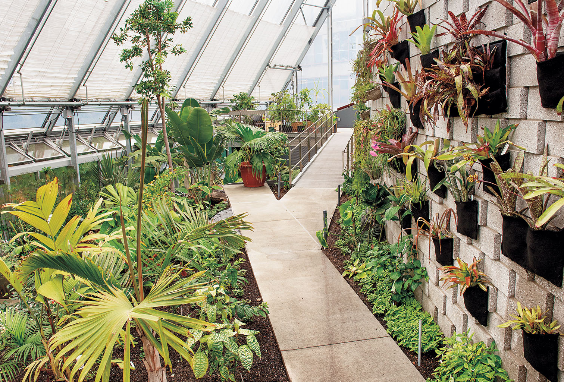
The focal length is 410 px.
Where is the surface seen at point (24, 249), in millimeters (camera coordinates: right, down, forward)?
(-2183, 500, 3449)

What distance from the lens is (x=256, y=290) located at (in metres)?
3.90

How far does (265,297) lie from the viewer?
3690 millimetres

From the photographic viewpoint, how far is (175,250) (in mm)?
2526

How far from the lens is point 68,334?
4.91 ft

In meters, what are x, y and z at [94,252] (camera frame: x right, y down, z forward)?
(-1.12, 0.36, 2.42)

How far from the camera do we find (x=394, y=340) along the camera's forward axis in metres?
2.98

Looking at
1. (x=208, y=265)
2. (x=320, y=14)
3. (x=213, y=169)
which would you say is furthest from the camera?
(x=320, y=14)

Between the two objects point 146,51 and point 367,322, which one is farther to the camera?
point 146,51

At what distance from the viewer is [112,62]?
886 cm

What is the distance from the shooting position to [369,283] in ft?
12.6

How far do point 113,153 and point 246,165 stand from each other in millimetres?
5228

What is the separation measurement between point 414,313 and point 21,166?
832cm

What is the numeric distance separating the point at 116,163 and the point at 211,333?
7.21 metres

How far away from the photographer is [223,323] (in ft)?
8.46

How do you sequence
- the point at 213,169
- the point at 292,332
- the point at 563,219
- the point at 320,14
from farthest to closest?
the point at 320,14, the point at 213,169, the point at 292,332, the point at 563,219

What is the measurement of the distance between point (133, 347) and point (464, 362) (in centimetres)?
224

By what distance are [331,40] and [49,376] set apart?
17.1m

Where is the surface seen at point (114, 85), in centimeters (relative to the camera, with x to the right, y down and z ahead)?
(-391, -247, 958)

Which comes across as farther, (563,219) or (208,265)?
(208,265)

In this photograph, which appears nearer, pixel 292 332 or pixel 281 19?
pixel 292 332

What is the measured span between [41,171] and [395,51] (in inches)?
319

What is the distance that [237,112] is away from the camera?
10564mm
